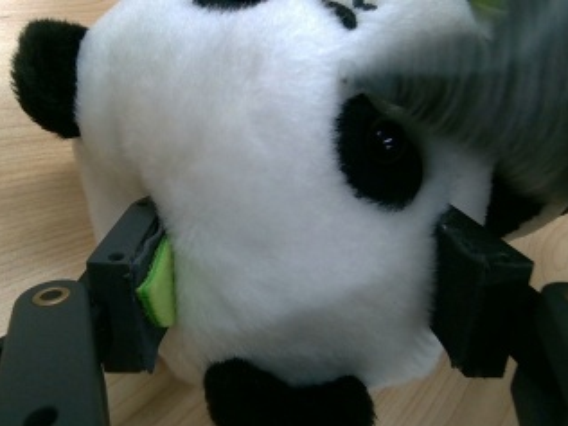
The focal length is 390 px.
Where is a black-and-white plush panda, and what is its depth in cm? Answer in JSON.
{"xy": [207, 97], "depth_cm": 8.7}
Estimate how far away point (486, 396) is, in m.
0.174
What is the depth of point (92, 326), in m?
0.063
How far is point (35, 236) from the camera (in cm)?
13.4
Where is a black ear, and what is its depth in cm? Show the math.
Position in the image: (51, 38)
Edge pixels: (13, 76), (76, 80)
Size in pixels = sqrt((76 - 13)^2 + (80 - 76)^2) = 63 px
Physical size: about 1.9 cm
Depth = focal length * physical size / size in pixels = 390 * 1.9 / 63 = 11.8 cm
